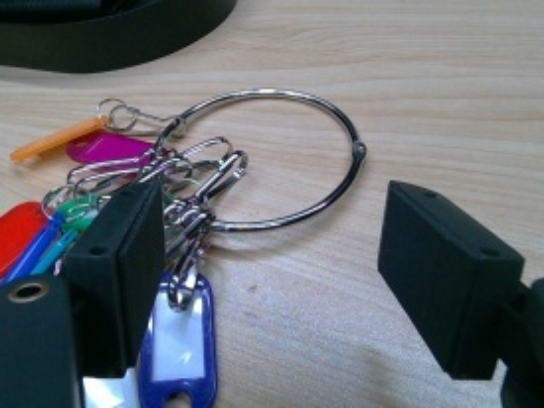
- depth of the point at (143, 302) (mm): 80
- depth at the point at (169, 161) (mm): 165
- camera range to the point at (74, 193) (mm): 162
- Distance (the point at (74, 193), the point at (341, 331)) (mm): 111
- the point at (97, 14) z-depth (mm): 259
